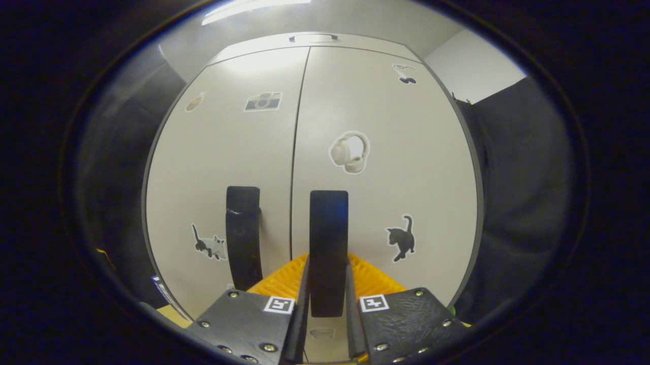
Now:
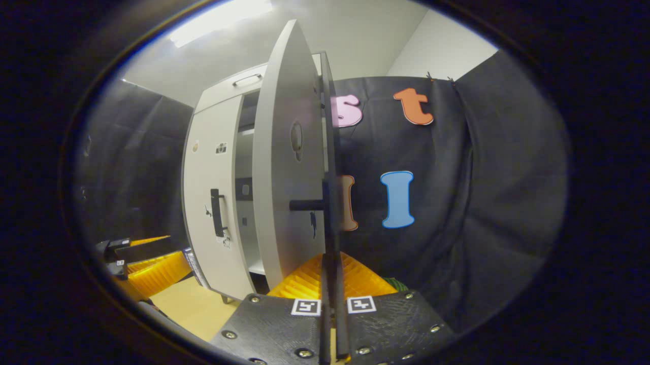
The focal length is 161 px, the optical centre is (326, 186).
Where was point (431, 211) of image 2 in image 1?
hidden
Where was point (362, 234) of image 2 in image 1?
hidden
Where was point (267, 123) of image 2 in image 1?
moved
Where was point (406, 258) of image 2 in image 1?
hidden
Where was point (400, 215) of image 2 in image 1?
hidden
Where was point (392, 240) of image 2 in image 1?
hidden
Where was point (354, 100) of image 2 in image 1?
hidden
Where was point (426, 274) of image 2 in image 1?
hidden
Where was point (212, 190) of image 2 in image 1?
[230, 192]
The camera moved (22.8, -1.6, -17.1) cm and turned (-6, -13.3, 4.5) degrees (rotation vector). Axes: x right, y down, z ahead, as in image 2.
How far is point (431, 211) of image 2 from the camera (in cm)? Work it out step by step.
In image 1: hidden, so can't triangulate
Estimated depth ≈ 55.6 cm
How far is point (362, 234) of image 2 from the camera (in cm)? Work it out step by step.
In image 1: hidden, so can't triangulate
Estimated depth ≈ 63.4 cm
